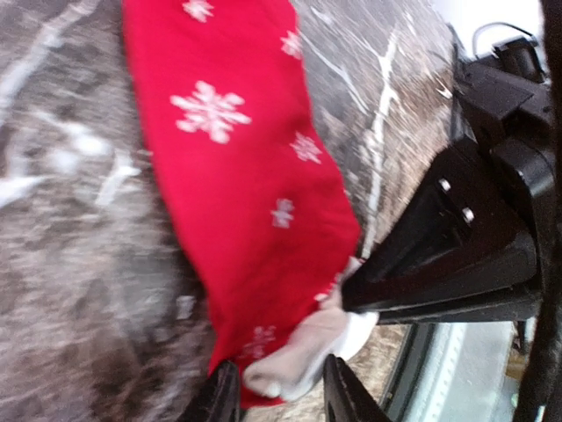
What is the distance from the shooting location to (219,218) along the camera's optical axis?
0.094 metres

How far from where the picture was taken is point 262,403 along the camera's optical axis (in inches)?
3.76

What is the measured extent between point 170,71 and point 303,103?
60 mm

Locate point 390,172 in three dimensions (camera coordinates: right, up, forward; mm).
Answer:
(74, 25, 181)

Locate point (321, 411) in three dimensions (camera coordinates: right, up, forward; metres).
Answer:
(0.023, -0.095, 0.122)

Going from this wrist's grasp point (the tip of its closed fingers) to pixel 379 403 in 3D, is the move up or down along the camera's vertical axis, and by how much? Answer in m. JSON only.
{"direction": "down", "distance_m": 0.065}

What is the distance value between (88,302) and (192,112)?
0.222ft

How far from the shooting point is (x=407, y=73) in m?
0.234

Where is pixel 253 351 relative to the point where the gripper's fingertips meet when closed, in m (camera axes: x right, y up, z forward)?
(-0.010, 0.002, 0.010)

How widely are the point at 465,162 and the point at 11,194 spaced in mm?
153

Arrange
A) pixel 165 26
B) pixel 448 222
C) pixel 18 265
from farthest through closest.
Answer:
pixel 448 222
pixel 165 26
pixel 18 265

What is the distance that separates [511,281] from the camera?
2.82 inches

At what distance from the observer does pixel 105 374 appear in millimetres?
71

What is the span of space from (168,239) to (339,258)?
70 millimetres

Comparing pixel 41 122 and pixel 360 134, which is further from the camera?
pixel 360 134

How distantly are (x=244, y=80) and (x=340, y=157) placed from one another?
2.59 inches

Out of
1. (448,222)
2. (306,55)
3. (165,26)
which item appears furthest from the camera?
(306,55)

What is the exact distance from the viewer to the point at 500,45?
1.011ft

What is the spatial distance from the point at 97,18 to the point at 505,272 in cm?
15.9

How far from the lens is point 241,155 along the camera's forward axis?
0.102 meters

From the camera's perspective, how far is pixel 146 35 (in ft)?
0.281

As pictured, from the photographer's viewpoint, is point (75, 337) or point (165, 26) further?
point (165, 26)

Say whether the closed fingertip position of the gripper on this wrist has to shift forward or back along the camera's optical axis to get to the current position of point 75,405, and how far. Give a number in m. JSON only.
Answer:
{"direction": "back", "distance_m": 0.028}

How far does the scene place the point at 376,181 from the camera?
16.9 centimetres

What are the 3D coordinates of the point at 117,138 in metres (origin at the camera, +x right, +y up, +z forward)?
(-0.049, 0.023, 0.083)

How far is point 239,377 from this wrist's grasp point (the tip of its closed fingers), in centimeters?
1.6

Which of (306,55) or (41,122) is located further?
(306,55)
